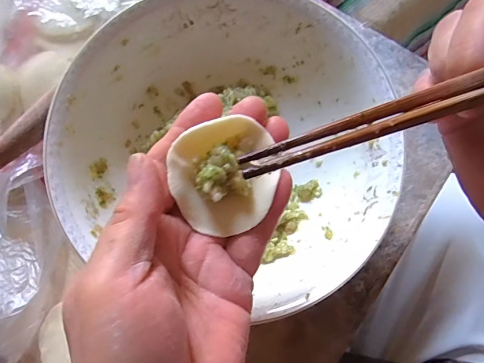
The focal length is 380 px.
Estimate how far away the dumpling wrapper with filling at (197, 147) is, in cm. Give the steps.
Edges: (223, 116), (223, 237)
True span ≈ 5.6 cm
Span in pixels = 237 − 116 = 121 px
Depth = focal length × true span / span in pixels = 380 × 5.6 / 121 = 17.6 cm
